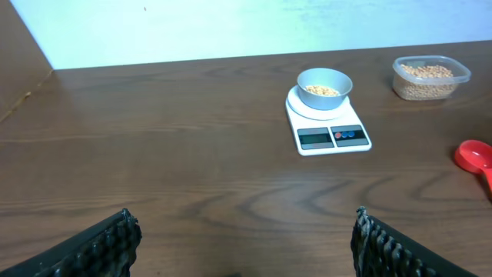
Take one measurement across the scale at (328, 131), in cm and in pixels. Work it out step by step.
True span ≈ 15.2 cm
Edges: (290, 121), (357, 116)
Span in pixels = √((357 - 290)² + (121 - 116)²) = 67 px
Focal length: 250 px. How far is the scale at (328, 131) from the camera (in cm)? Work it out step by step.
Depth = focal length × true span / span in pixels = 250 × 15.2 / 67 = 56.7 cm
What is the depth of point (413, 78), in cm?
58.3
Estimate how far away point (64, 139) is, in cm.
57.6
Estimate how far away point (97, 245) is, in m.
0.077
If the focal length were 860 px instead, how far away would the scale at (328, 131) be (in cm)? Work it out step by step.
Depth = focal length × true span / span in pixels = 860 × 15.2 / 67 = 195.1 cm
